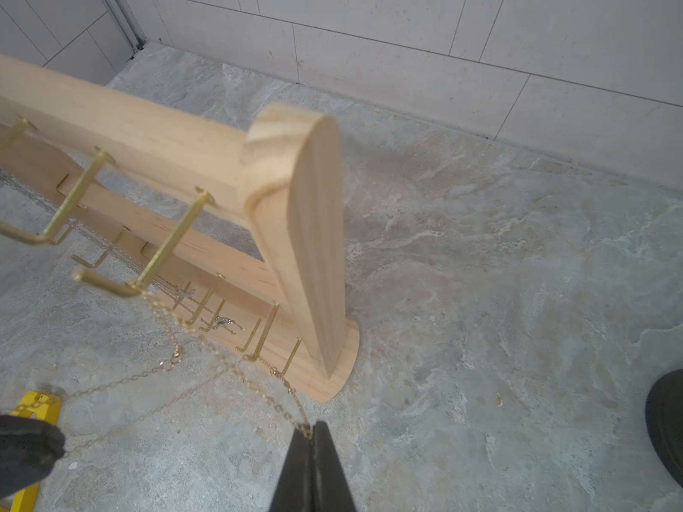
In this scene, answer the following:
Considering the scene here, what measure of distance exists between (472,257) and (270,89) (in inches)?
16.06

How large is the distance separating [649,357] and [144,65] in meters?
0.851

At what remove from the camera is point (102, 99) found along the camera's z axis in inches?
3.05

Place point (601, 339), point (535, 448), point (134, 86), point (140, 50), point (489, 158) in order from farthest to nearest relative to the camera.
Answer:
1. point (140, 50)
2. point (134, 86)
3. point (489, 158)
4. point (601, 339)
5. point (535, 448)

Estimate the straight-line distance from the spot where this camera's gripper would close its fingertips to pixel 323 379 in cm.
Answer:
21.5

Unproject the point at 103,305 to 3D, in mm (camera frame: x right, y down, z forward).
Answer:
(-314, 61, 342)

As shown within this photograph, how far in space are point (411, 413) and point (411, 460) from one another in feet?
0.125

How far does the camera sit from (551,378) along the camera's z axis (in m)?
0.305

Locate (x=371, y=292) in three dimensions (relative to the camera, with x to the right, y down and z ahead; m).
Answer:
(0.032, 0.041, 0.344)

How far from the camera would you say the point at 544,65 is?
14.35 inches

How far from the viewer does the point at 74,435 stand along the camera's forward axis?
0.920 ft

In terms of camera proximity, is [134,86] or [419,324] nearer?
[419,324]

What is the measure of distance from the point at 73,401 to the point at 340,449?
0.314m

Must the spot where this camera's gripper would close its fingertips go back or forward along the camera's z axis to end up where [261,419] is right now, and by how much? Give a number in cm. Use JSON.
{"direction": "forward", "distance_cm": 19.8}

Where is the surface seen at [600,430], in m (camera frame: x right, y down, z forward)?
(0.236, 0.150, 0.286)

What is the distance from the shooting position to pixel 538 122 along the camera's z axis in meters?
0.413

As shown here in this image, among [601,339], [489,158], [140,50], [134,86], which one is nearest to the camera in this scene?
[601,339]

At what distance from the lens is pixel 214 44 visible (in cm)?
53.4

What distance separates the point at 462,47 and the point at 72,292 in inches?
23.05

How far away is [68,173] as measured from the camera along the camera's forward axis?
0.185 m

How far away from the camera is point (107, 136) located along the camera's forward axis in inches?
2.84

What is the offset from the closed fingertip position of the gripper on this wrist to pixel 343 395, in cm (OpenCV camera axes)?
(1.1, 8.3, 20.8)

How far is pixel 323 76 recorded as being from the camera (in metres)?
0.491

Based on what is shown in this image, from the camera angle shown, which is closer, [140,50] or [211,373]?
[211,373]

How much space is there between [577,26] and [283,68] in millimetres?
394

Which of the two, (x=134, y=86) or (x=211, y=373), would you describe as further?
(x=134, y=86)

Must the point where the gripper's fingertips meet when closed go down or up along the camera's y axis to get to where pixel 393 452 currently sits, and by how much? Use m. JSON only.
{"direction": "down", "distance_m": 0.124}
